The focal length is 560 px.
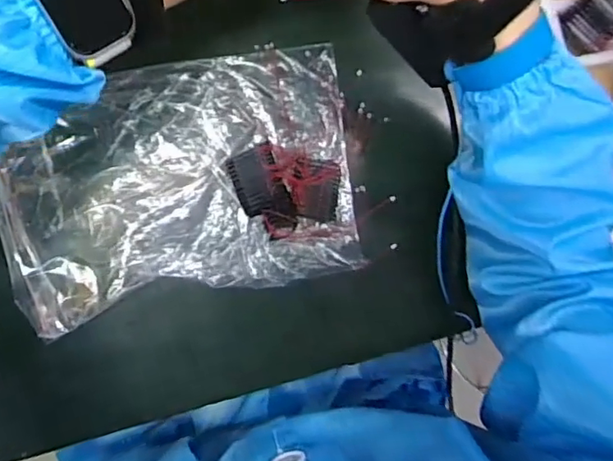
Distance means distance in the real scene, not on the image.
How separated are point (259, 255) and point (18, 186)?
0.190 m

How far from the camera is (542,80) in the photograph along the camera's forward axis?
32.5 centimetres

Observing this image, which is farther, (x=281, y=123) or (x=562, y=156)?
(x=281, y=123)

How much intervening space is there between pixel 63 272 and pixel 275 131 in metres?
0.196

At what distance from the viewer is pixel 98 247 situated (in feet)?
1.365

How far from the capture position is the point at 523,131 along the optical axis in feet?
1.084

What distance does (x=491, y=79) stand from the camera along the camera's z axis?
327 millimetres

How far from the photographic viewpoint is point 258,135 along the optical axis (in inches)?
17.43

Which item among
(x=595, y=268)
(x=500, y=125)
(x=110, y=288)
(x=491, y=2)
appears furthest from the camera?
(x=110, y=288)

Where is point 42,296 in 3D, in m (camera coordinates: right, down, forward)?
(-0.197, 0.049, 0.406)

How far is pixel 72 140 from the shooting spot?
41.5 cm

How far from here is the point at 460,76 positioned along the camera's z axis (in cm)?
34.9

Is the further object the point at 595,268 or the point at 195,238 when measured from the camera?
the point at 195,238

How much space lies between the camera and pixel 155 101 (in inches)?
16.76

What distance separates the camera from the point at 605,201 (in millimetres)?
359

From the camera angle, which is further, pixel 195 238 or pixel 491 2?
pixel 195 238

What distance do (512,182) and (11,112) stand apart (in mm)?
282

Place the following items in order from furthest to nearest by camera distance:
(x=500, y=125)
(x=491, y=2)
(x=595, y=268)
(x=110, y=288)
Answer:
(x=110, y=288) > (x=595, y=268) > (x=500, y=125) > (x=491, y=2)

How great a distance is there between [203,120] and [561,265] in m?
0.278

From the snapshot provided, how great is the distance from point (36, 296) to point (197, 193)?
0.464 feet

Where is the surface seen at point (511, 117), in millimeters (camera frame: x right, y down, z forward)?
(119, -66, 328)

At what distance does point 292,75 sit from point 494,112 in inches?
6.97

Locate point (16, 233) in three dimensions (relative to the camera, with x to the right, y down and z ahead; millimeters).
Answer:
(-217, 2, 405)
